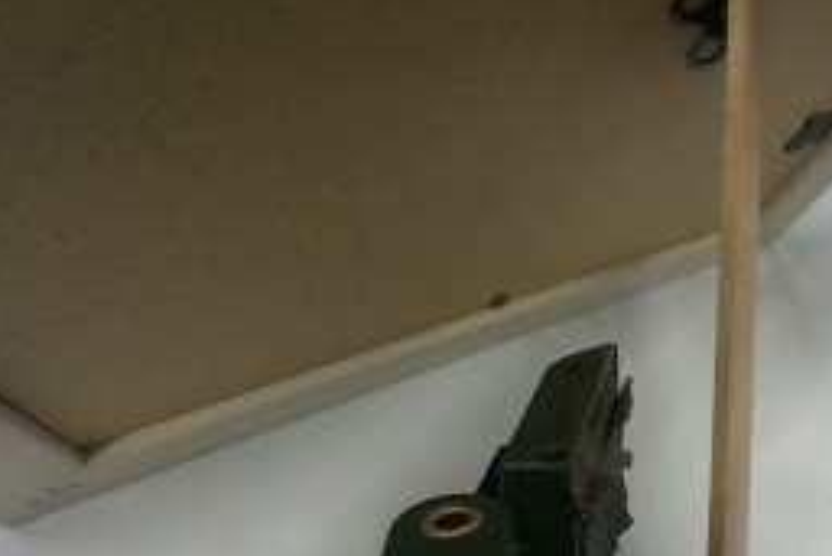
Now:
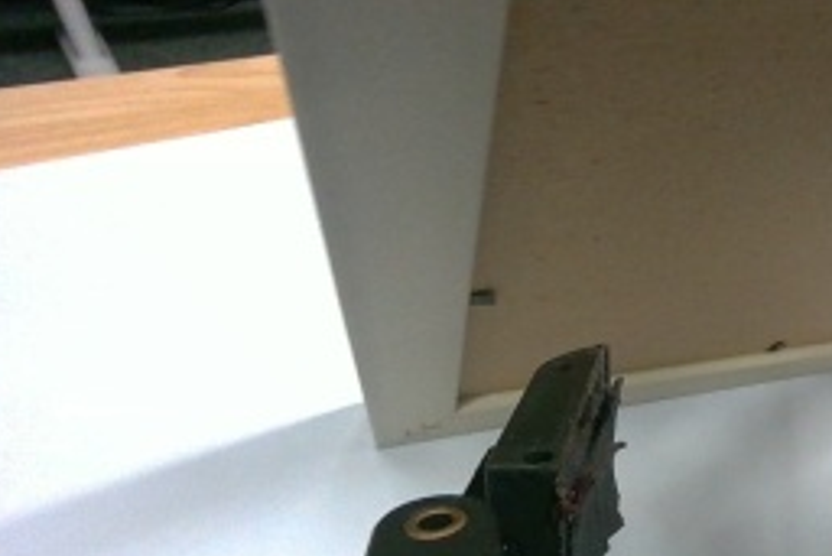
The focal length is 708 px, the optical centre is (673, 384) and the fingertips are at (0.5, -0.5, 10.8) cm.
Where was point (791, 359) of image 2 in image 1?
[523, 310]
